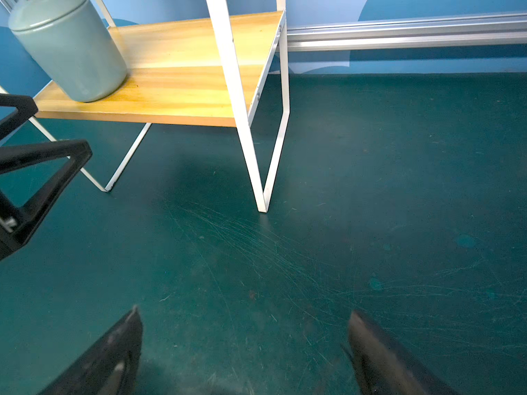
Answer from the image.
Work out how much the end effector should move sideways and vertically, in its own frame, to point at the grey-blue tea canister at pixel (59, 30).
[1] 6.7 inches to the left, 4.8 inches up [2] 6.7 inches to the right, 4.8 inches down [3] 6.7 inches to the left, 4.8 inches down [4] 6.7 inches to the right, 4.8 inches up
1
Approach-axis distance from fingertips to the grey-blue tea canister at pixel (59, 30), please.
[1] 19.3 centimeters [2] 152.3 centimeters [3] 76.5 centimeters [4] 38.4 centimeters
1
